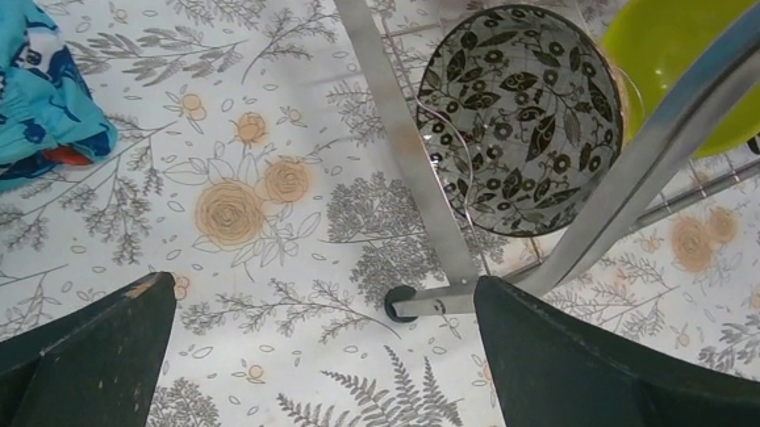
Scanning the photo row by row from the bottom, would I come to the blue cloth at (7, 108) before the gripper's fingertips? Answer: No.
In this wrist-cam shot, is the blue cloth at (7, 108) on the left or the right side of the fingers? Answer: Left.
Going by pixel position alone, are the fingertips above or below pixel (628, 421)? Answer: Above.
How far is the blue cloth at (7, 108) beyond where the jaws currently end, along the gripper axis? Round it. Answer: 11 centimetres.
